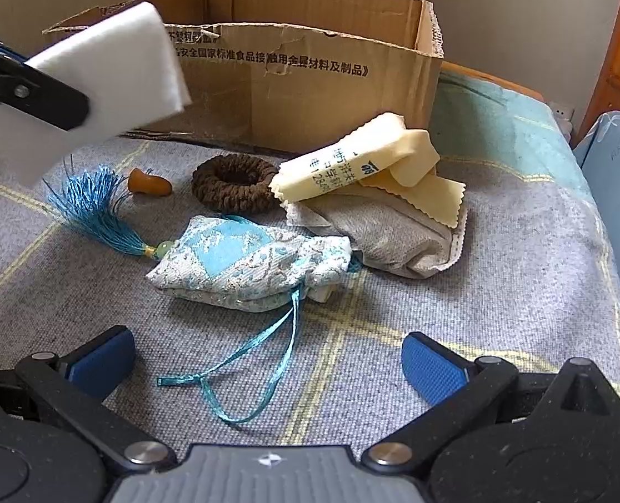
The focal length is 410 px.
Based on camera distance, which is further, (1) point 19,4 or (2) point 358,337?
(1) point 19,4

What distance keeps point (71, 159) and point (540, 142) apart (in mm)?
358

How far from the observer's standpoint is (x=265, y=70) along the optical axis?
0.673ft

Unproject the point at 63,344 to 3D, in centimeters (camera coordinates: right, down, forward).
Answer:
(-9.8, 3.8, 14.2)

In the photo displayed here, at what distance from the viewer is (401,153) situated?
0.551ft

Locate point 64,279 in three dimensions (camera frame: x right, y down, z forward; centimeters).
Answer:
(-11.2, 1.4, 16.5)

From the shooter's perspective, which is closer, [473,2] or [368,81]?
[368,81]

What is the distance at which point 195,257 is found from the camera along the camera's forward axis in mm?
154

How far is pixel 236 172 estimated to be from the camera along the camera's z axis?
219mm

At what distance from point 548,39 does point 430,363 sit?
119.1 centimetres

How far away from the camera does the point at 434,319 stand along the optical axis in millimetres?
171

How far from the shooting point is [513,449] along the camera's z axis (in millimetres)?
54

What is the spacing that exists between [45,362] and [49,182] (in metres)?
0.18

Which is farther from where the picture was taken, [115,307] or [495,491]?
[115,307]

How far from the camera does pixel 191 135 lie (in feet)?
0.80

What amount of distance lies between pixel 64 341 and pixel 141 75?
123 mm

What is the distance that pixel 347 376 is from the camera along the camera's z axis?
0.491 ft
